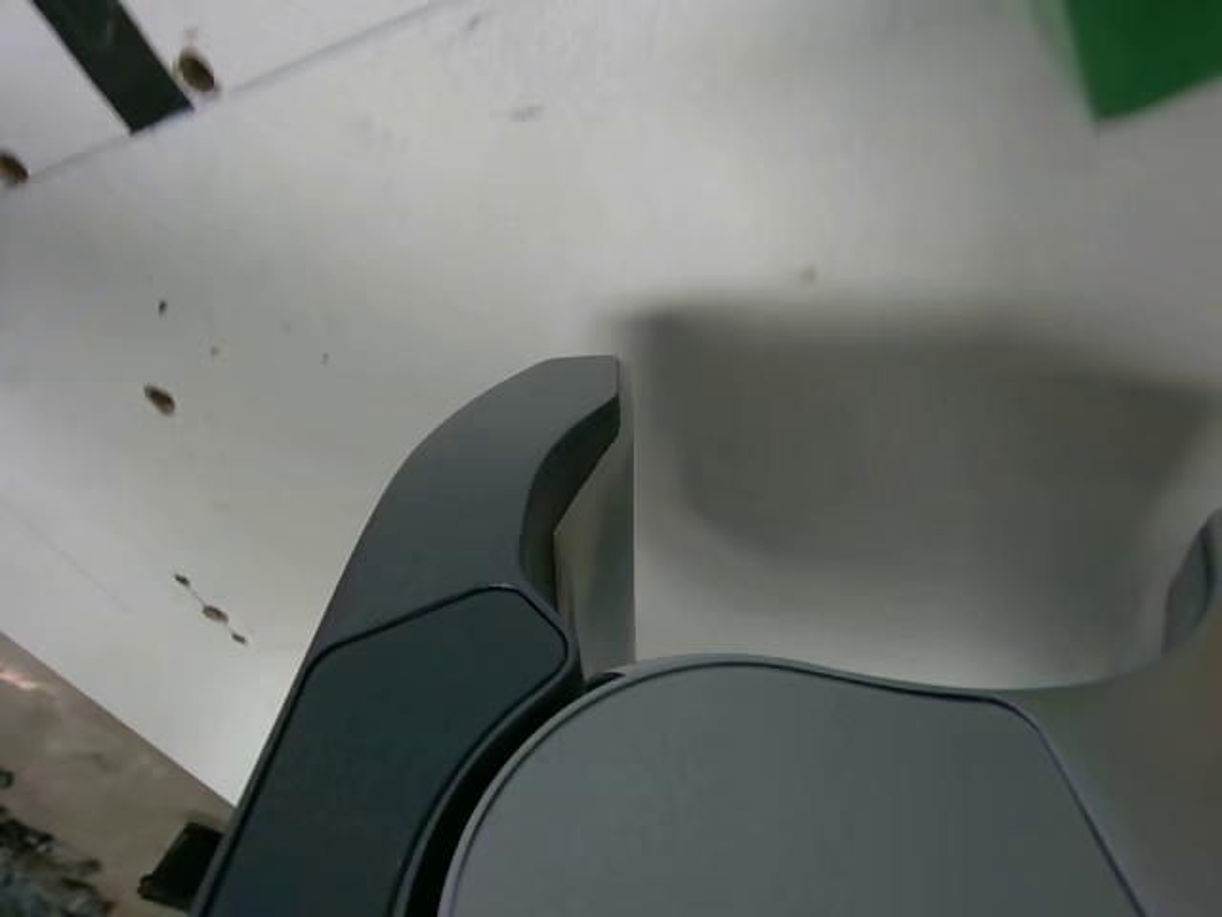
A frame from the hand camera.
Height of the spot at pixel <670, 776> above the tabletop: 108 mm
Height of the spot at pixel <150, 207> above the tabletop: 0 mm
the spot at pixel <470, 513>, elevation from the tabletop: 80 mm
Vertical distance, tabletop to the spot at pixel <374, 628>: 98 mm
